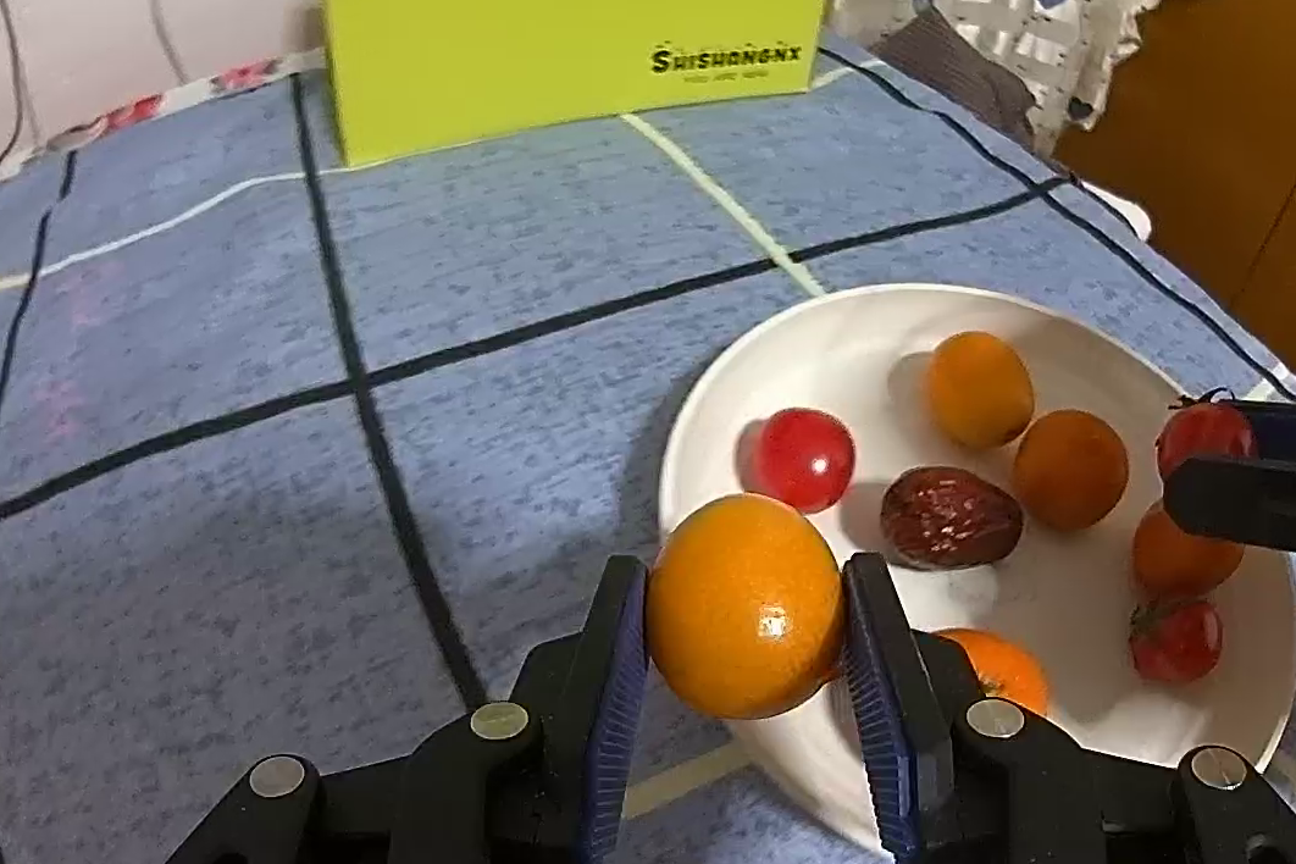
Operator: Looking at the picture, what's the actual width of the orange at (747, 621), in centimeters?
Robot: 2.9 cm
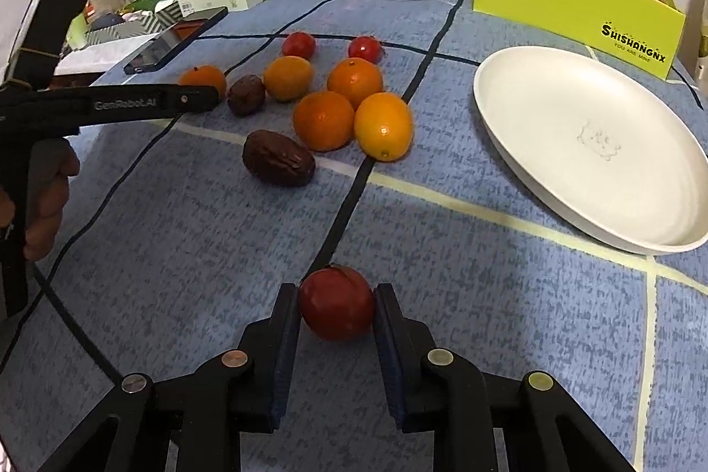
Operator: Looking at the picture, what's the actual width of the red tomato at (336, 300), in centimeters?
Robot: 2.5 cm
